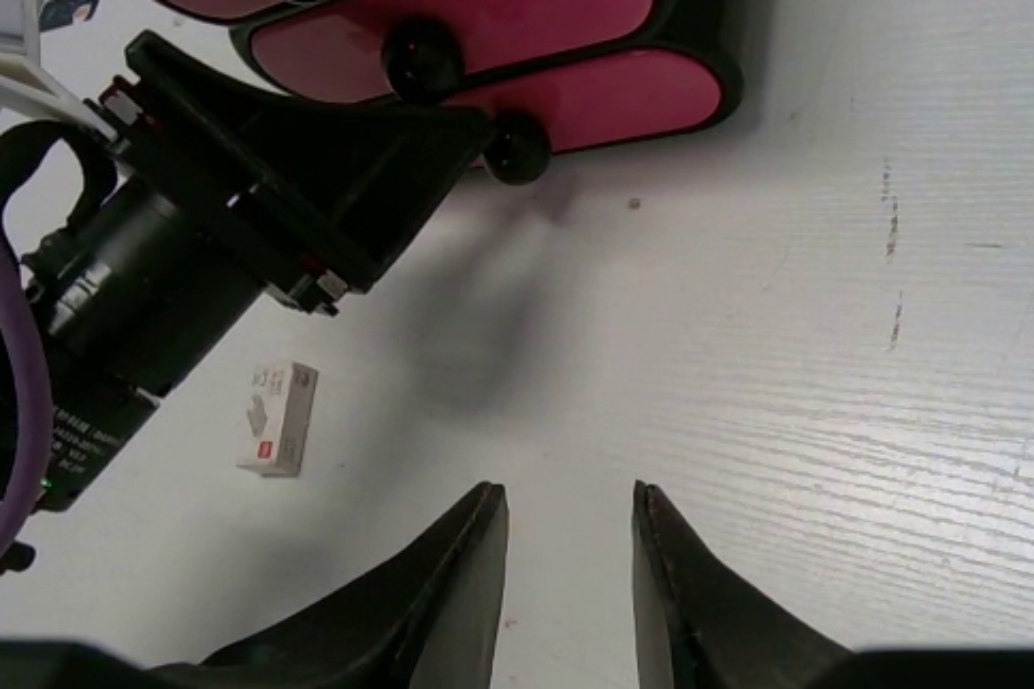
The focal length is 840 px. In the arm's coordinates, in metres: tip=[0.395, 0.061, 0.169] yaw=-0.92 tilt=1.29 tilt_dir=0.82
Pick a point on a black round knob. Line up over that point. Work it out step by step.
Black round knob: pixel (521, 148)
Spot straight below the gripper: (816, 606)
Error right in the image ≈ -0.097 m
Error up in the image ≈ 0.187 m
Image right, in the arm's axes = (cos(yaw), sin(yaw)) = (cos(-0.92), sin(-0.92)) = (0.606, -0.796)
Image up, in the arm's axes = (-sin(yaw), cos(yaw)) = (0.796, 0.606)
Move = error right × image right + error up × image up = -0.097 × (0.606, -0.796) + 0.187 × (0.796, 0.606) = (0.090, 0.191) m
Target = tip + move = (0.395, 0.061) + (0.090, 0.191) = (0.485, 0.252) m
Distance to move = √(0.090² + 0.191²) = 0.211 m
Lined up already (within 0.02 m)? 0.211 ≥ 0.02, so no
